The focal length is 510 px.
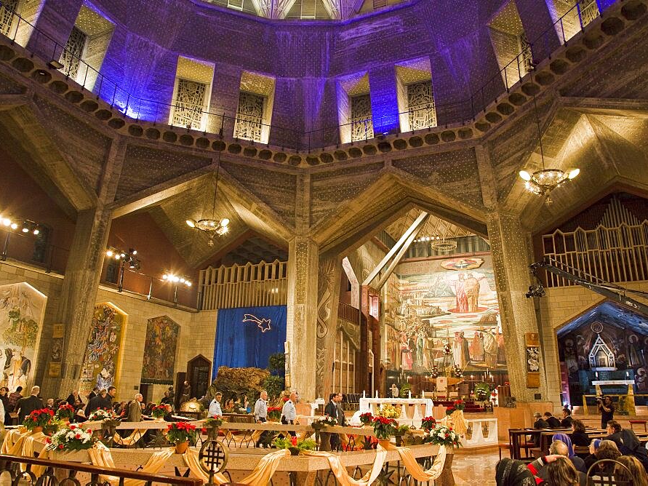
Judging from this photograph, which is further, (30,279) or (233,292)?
(233,292)

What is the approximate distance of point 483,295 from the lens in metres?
23.5

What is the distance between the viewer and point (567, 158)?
12976 mm

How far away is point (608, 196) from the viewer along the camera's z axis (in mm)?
14990

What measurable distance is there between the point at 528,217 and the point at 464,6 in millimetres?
6182

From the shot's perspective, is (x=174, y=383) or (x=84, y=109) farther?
(x=174, y=383)

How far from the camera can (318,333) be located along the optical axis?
1575 cm

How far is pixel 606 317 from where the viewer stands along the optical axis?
17.0m

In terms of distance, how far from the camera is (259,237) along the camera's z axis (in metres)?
18.8

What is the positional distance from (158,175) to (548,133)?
34.6 ft

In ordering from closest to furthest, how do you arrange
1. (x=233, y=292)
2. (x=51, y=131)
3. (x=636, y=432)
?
(x=636, y=432) → (x=51, y=131) → (x=233, y=292)

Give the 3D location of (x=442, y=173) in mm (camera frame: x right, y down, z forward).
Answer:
(3352, -1963, 14282)

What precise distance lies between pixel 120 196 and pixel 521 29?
11.9 metres

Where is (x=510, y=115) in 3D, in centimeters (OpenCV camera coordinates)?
(474, -325, 1283)

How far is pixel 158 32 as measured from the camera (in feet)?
49.2

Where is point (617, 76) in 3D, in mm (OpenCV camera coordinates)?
(6065, -3445, 10326)

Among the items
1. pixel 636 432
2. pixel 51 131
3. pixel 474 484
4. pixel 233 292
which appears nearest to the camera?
pixel 474 484

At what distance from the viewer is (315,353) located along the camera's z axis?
50.4ft

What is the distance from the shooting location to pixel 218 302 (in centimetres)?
1881

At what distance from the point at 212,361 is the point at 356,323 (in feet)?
19.4

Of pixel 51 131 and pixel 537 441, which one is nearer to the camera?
pixel 537 441

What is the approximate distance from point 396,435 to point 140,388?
12.7 metres

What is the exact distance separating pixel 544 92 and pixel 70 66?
12183 millimetres
